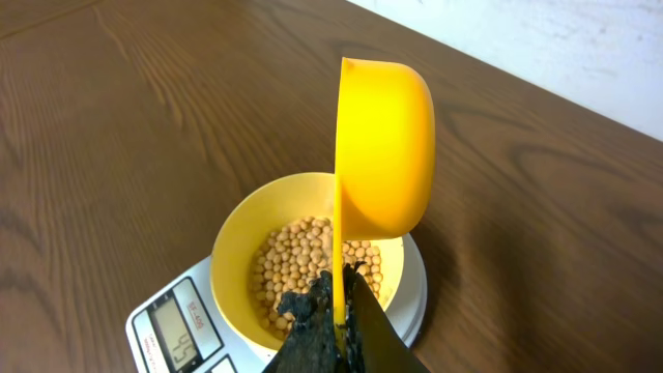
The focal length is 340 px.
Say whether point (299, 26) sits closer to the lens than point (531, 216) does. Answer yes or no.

No

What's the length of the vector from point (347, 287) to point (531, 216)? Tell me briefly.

Straight line: 0.275 metres.

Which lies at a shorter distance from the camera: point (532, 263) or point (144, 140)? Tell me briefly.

Point (532, 263) is nearer the lens.

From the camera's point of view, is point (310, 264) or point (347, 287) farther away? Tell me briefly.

It's point (310, 264).

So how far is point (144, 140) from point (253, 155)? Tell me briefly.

Just about 0.150 metres.

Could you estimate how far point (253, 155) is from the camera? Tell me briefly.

0.377 metres, roughly.

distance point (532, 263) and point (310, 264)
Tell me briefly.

I get 0.181 metres.

